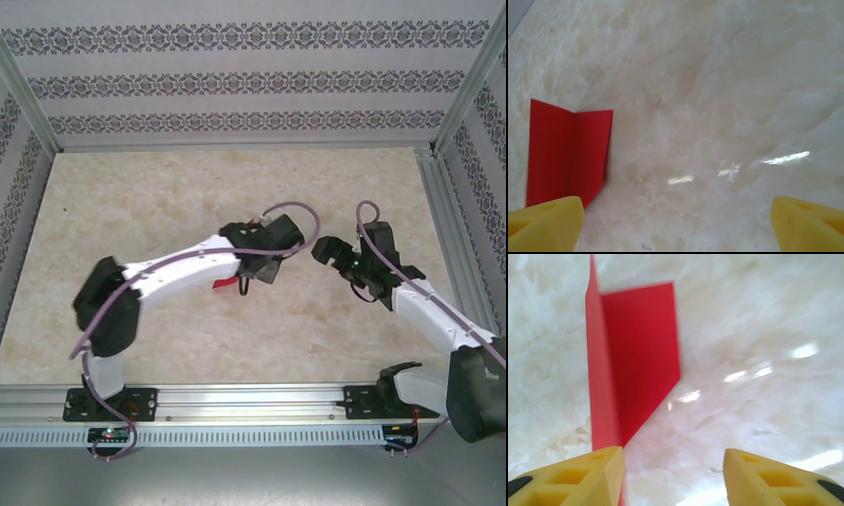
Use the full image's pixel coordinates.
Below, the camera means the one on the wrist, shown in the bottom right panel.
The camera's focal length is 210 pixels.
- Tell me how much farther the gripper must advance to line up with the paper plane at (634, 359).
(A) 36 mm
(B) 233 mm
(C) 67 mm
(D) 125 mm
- (D) 125 mm
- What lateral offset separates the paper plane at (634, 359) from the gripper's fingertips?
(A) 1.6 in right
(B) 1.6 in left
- (B) 1.6 in left
